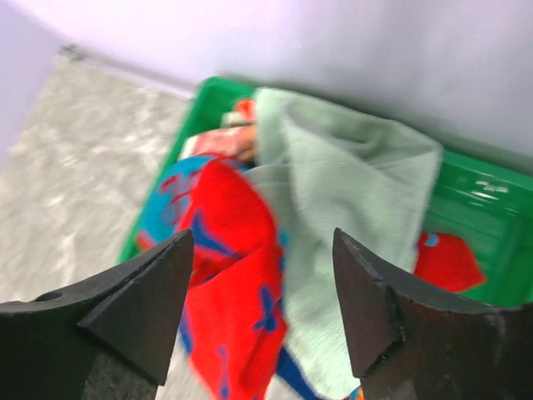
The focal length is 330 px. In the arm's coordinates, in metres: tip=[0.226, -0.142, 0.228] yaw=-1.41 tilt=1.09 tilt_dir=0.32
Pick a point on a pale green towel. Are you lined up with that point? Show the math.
Pale green towel: pixel (345, 168)
Going straight down, the gripper lands at: (301, 247)
Error right in the image ≈ 0.031 m
Error up in the image ≈ 0.055 m
Image right, in the arm's axes = (cos(yaw), sin(yaw)) = (cos(-1.41), sin(-1.41)) = (0.160, -0.987)
Image up, in the arm's axes = (-sin(yaw), cos(yaw)) = (0.987, 0.160)
Move = error right × image right + error up × image up = 0.031 × (0.160, -0.987) + 0.055 × (0.987, 0.160) = (0.059, -0.022) m
Target = tip + move = (0.226, -0.142) + (0.059, -0.022) = (0.285, -0.164) m
Distance to move = √(0.059² + (-0.022)²) = 0.063 m
Lined up (within 0.02 m)? 0.063 ≥ 0.02, so no
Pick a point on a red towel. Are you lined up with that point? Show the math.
Red towel: pixel (446, 264)
Going straight down, the gripper lands at: (301, 247)
Error right in the image ≈ 0.111 m
Error up in the image ≈ -0.012 m
Image right, in the arm's axes = (cos(yaw), sin(yaw)) = (cos(-1.41), sin(-1.41)) = (0.160, -0.987)
Image up, in the arm's axes = (-sin(yaw), cos(yaw)) = (0.987, 0.160)
Move = error right × image right + error up × image up = 0.111 × (0.160, -0.987) + (-0.012) × (0.987, 0.160) = (0.006, -0.111) m
Target = tip + move = (0.226, -0.142) + (0.006, -0.111) = (0.232, -0.253) m
Distance to move = √(0.006² + (-0.111)²) = 0.111 m
Lined up (within 0.02 m)? 0.111 ≥ 0.02, so no
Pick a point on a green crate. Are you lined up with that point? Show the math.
Green crate: pixel (481, 200)
Going straight down, the gripper lands at: (301, 247)
Error right in the image ≈ 0.150 m
Error up in the image ≈ 0.050 m
Image right, in the arm's axes = (cos(yaw), sin(yaw)) = (cos(-1.41), sin(-1.41)) = (0.160, -0.987)
Image up, in the arm's axes = (-sin(yaw), cos(yaw)) = (0.987, 0.160)
Move = error right × image right + error up × image up = 0.150 × (0.160, -0.987) + 0.050 × (0.987, 0.160) = (0.073, -0.140) m
Target = tip + move = (0.226, -0.142) + (0.073, -0.140) = (0.299, -0.282) m
Distance to move = √(0.073² + (-0.140)²) = 0.158 m
Lined up (within 0.02 m)? 0.158 ≥ 0.02, so no
